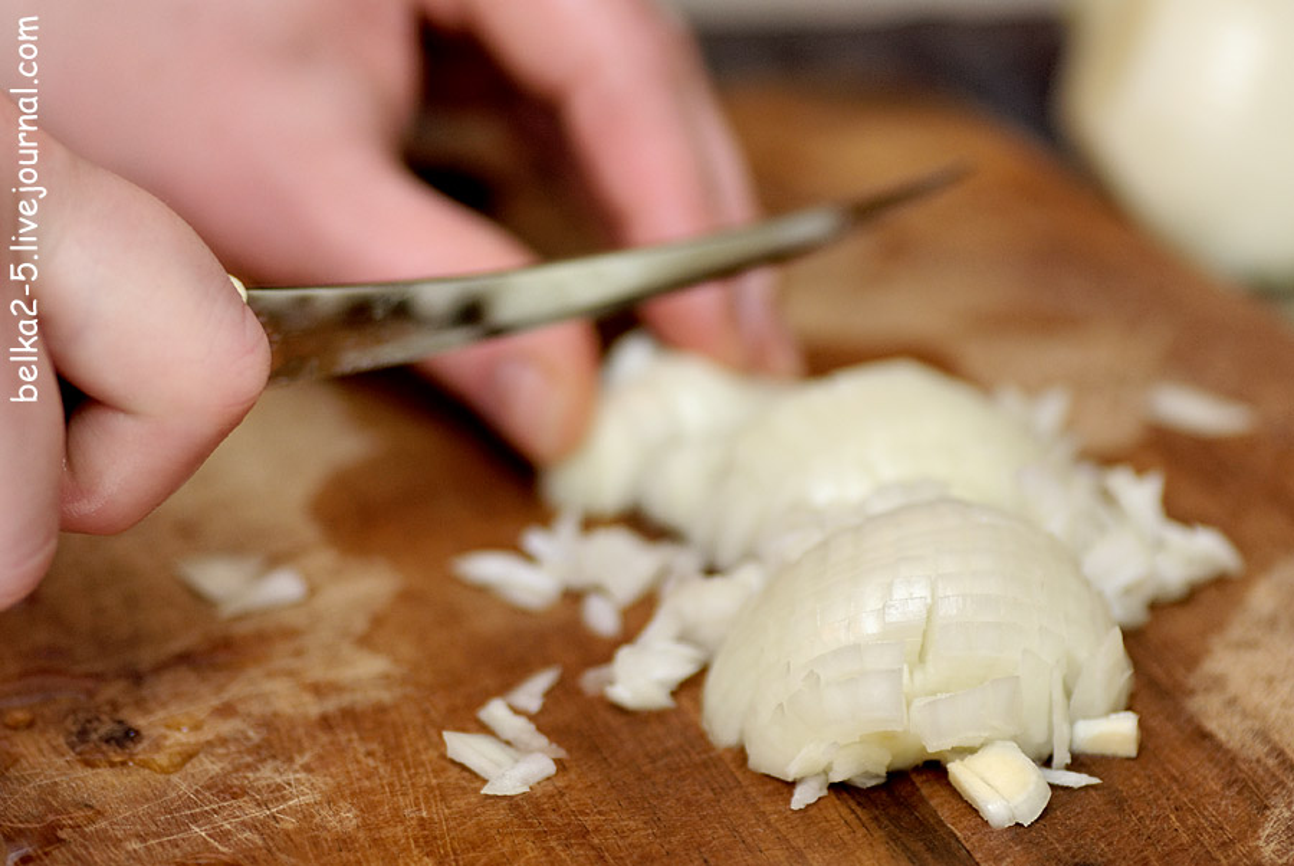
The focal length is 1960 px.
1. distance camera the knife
roughly 30.9 centimeters
